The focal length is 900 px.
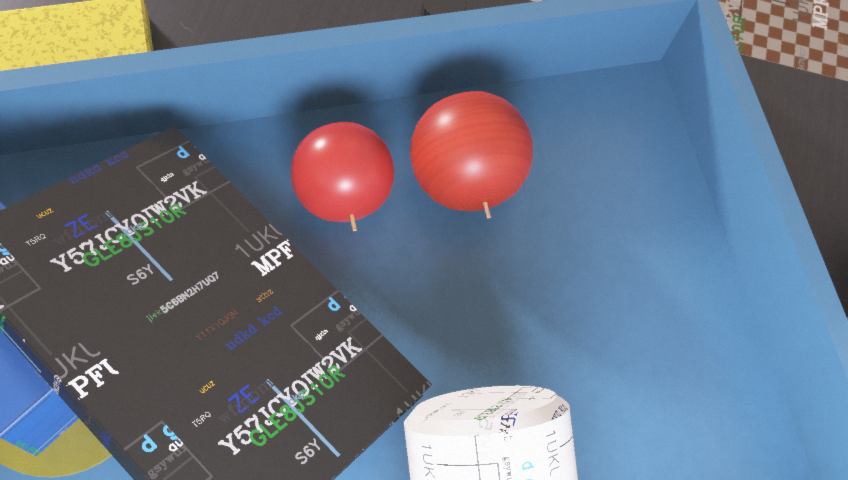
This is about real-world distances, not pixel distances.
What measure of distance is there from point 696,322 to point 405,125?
234 millimetres

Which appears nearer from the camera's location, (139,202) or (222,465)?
(222,465)

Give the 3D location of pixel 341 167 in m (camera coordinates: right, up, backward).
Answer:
(-0.049, 0.043, -0.534)

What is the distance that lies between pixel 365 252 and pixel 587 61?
21.2 cm

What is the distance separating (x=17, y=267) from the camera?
462mm

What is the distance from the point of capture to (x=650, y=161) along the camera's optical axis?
2.057 ft

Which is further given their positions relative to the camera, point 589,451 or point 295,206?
point 295,206

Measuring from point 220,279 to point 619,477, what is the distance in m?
0.26

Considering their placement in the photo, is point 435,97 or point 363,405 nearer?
point 363,405

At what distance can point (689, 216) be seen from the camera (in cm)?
61.4

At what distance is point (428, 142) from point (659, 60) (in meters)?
0.22

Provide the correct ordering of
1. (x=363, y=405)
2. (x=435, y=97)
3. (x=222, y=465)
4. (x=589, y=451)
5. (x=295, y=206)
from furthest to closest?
(x=435, y=97) → (x=295, y=206) → (x=589, y=451) → (x=363, y=405) → (x=222, y=465)

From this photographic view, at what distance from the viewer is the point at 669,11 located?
1.973 feet

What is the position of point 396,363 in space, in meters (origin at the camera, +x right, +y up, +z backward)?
(-0.016, -0.070, -0.510)

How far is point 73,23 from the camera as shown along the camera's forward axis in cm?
59.9

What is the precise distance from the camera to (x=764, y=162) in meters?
0.55

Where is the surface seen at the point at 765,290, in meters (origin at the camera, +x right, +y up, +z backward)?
(0.217, -0.032, -0.572)

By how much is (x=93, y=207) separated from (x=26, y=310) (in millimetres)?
73

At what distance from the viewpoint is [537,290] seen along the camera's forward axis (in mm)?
583

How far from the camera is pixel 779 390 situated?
0.57 meters

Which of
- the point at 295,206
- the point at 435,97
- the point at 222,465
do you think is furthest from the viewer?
the point at 435,97

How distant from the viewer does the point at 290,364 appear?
48.6 centimetres

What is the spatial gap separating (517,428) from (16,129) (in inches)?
14.37
